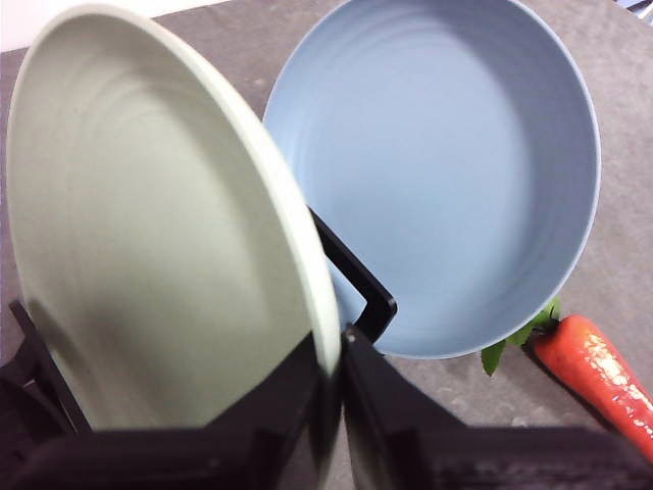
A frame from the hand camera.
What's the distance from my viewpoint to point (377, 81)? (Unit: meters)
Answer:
about 0.283 m
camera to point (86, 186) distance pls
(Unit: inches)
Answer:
about 7.2 in
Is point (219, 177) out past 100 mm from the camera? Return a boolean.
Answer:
true
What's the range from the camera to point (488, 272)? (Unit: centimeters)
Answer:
about 25.1 cm
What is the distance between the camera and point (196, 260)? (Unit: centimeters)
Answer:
about 15.7 cm
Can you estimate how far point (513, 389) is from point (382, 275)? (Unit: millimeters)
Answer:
about 122 mm
